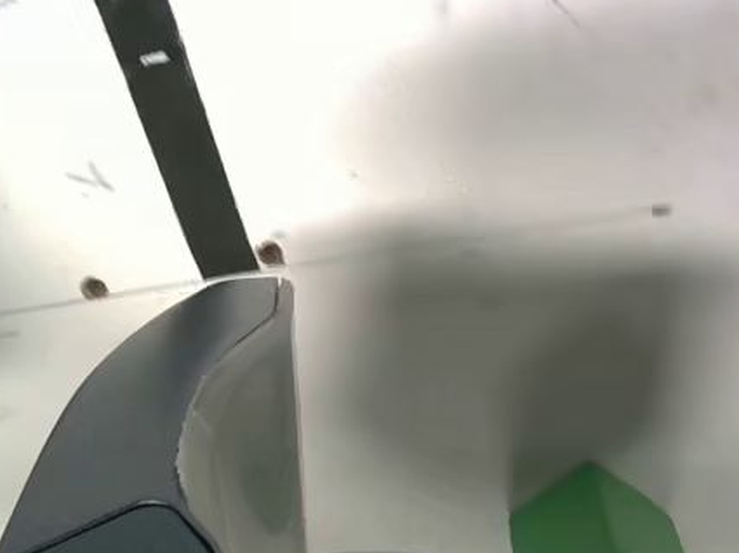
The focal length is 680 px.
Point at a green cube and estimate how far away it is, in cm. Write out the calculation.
Pixel: (586, 538)
Opposite edges: (512, 533), (673, 526)
Apparent size = sqrt((673 - 512)^2 + (533 - 526)^2) = 161 px
Physical size ≈ 5.4 cm
Distance from the camera = focal length * physical size / apparent size = 680 * 5.4 / 161 = 22.8 cm
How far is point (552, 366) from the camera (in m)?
0.22
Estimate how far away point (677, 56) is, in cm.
16.3
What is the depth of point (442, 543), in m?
0.27
